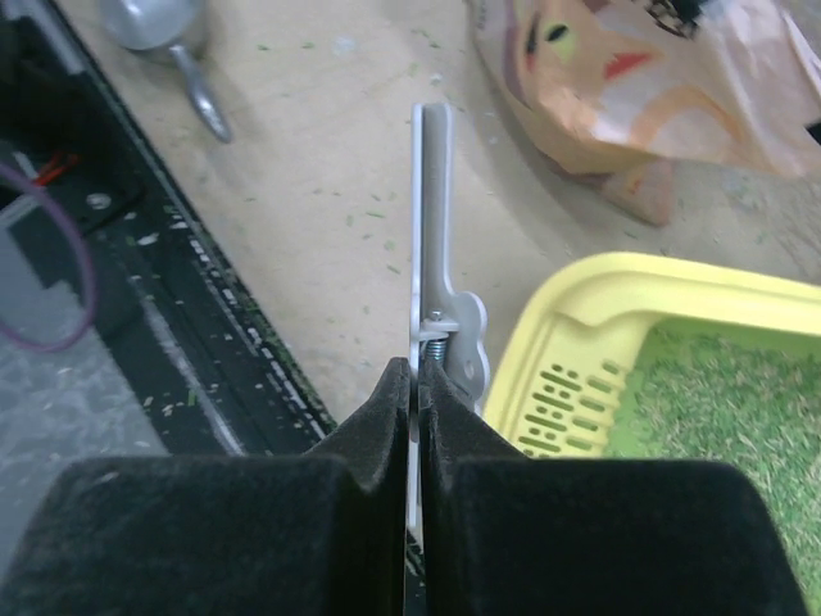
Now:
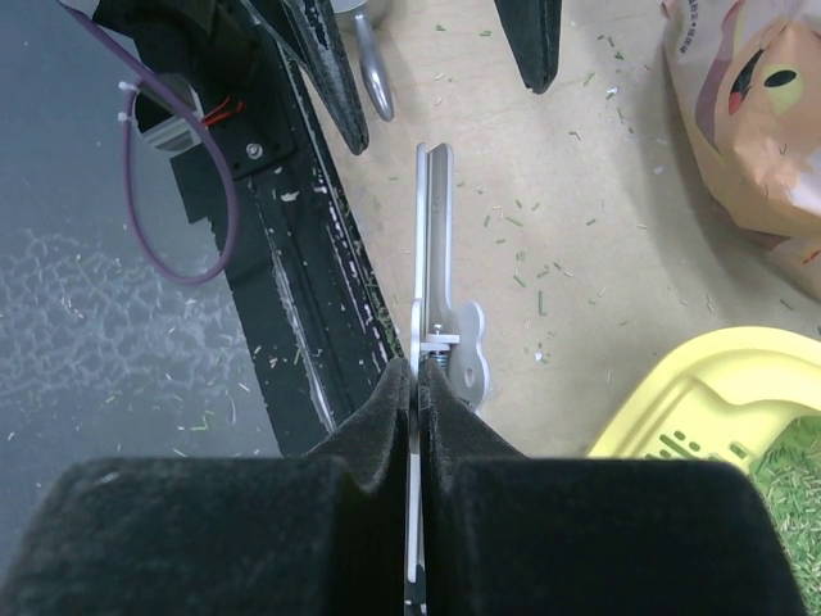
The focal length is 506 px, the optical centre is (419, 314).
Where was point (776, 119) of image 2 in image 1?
[565, 70]
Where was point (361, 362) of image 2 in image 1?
[258, 386]
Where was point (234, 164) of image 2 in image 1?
[80, 220]
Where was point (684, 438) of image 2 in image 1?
[561, 369]
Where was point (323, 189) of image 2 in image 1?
[182, 224]
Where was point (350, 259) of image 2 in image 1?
[225, 288]
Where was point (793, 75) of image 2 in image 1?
[565, 28]
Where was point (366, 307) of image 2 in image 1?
[251, 331]
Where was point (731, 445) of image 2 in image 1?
[604, 365]
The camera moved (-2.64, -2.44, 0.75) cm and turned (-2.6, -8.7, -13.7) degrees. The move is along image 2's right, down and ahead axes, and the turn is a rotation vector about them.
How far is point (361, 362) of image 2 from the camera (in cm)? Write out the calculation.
Same point in image 1: (258, 386)
Lens distortion: small
Corrected for the turn = (258, 386) rotated by (2.6, 8.7, 13.7) degrees = (330, 331)
Shift in x = 330 − 361 = -31 px
Pixels from centre = 330 − 419 = -89 px
Depth = (focal length × move right − pixels from centre × move ahead) ÷ shift = (506 × (-2.64) − (-89) × 0.75) ÷ (-31) = (-1335.84 − (-66.75)) ÷ (-31) = -1269.09 ÷ (-31) = 40.9 cm
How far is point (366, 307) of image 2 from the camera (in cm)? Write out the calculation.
Same point in image 1: (251, 331)
Lens distortion: small
Corrected for the turn = (251, 331) rotated by (2.6, 8.7, 13.7) degrees = (335, 278)
Shift in x = 335 − 366 = -31 px
Pixels from centre = 335 − 419 = -84 px
Depth = (focal length × move right − pixels from centre × move ahead) ÷ shift = (506 × (-2.64) − (-84) × 0.75) ÷ (-31) = (-1335.84 − (-63)) ÷ (-31) = -1272.84 ÷ (-31) = 41.1 cm
